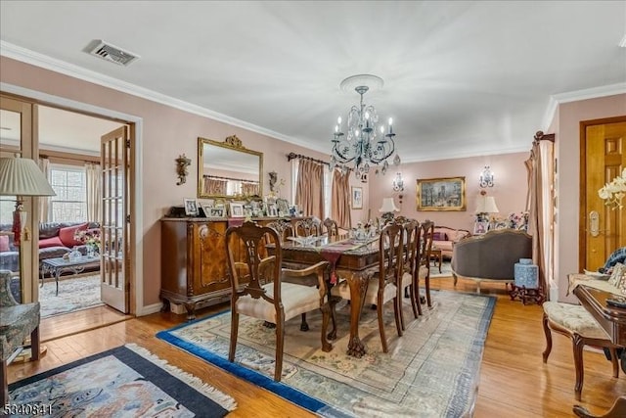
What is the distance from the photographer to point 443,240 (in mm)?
6535

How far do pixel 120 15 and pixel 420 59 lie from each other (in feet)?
7.50

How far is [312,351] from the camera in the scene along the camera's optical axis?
242 centimetres

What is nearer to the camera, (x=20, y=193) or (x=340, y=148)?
(x=20, y=193)

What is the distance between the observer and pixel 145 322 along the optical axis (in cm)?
312

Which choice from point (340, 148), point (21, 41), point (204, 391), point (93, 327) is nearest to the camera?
point (204, 391)

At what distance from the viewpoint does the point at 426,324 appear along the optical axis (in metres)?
3.02

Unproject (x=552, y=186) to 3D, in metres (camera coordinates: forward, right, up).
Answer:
(3.99, 3.22, 0.30)

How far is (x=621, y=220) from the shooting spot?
3.08m

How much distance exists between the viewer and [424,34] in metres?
2.18

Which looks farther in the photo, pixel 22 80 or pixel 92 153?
pixel 92 153

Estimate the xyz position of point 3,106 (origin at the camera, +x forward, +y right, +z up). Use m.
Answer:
(2.43, -2.54, 0.84)

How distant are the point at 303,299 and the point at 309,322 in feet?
2.99

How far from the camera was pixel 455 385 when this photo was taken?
6.47ft

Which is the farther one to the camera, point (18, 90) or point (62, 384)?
point (18, 90)

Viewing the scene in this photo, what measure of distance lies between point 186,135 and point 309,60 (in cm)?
200

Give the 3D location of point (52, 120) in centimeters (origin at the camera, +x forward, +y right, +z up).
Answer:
(450, -396, 134)

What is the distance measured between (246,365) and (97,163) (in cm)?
661

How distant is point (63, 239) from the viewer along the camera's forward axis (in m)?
5.75

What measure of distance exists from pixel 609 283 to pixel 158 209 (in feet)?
13.1

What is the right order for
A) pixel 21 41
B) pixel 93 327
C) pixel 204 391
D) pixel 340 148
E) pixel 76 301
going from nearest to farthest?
pixel 204 391 → pixel 21 41 → pixel 93 327 → pixel 76 301 → pixel 340 148

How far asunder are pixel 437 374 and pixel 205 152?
11.7ft

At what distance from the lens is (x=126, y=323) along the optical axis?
3080mm
